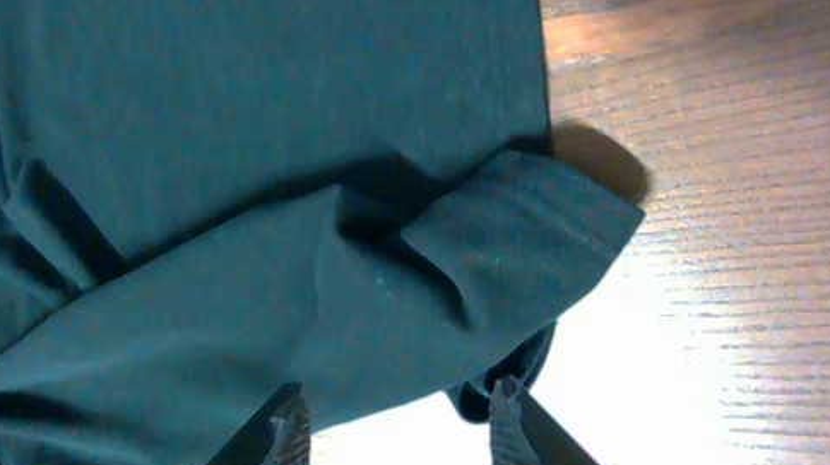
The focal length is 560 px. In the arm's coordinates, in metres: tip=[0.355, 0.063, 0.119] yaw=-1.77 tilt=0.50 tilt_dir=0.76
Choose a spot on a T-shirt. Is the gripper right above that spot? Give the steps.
T-shirt: pixel (216, 195)
Where the gripper would land: (529, 274)
Offset right in the image ~ -0.154 m
Offset up in the image ~ 0.021 m
Image right, in the arm's axes = (cos(yaw), sin(yaw)) = (cos(-1.77), sin(-1.77)) = (-0.198, -0.980)
Image up, in the arm's axes = (-sin(yaw), cos(yaw)) = (0.980, -0.198)
Move = offset right * image right + offset up * image up = -0.154 * (-0.198, -0.980) + 0.021 * (0.980, -0.198) = (0.051, 0.147) m
Goal = tip + move = (0.355, 0.063) + (0.051, 0.147) = (0.406, 0.210) m
Distance to move = sqrt(0.051**2 + 0.147**2) = 0.156 m
Lined up (within 0.02 m)? 0.156 >= 0.02, so no
